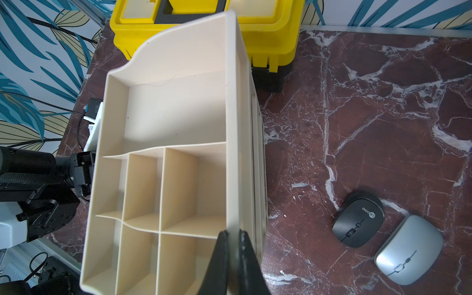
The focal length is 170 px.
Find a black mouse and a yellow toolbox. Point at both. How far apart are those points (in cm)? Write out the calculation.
Black mouse: pixel (359, 219), depth ≈ 29.3 cm
Yellow toolbox: pixel (268, 19), depth ≈ 23.3 cm
Gap in the image plane ≈ 33.8 cm
Depth gap = 29.3 - 23.3 = 6.0 cm
Distance = √(gap in the image plane² + depth gap²) = √(33.8² + 6.0²) = 34.3 cm
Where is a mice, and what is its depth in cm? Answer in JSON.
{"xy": [407, 255], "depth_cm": 27.5}
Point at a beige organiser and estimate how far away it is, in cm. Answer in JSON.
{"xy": [151, 167], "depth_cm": 16.8}
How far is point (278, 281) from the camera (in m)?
0.333
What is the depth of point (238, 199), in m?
0.087
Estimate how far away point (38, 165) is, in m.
0.250
